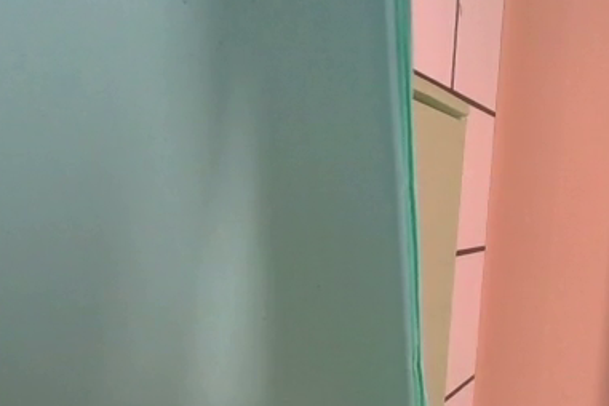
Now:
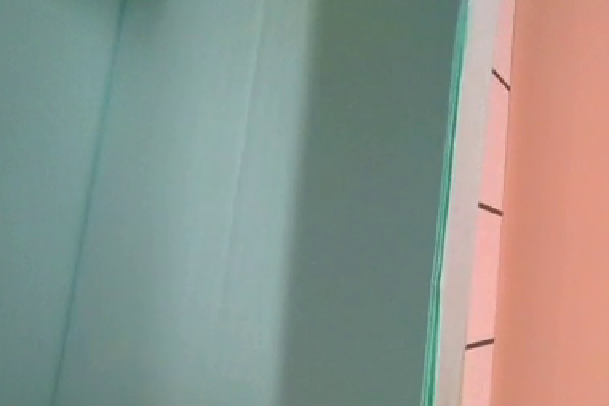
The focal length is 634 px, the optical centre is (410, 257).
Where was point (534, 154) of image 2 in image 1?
[530, 51]
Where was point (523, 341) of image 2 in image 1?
[515, 249]
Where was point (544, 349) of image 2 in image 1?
[536, 257]
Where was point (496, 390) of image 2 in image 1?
[487, 300]
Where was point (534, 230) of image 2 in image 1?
[529, 134]
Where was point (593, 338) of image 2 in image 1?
[588, 245]
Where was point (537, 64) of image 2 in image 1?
out of view
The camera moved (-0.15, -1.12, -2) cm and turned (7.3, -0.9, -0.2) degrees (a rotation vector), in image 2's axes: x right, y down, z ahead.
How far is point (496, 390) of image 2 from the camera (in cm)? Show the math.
Same point in image 1: (487, 300)
Lens distortion: small
With the camera's turn undone = (487, 300) rotated by (-7.3, 0.9, 0.2) degrees = (498, 383)
Disparity in y = 383 - 390 = -7 px, too small to triangulate
Depth ~ 52.8 cm
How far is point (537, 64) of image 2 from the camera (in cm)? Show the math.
Same point in image 1: out of view, so can't triangulate
Depth ~ 53.2 cm
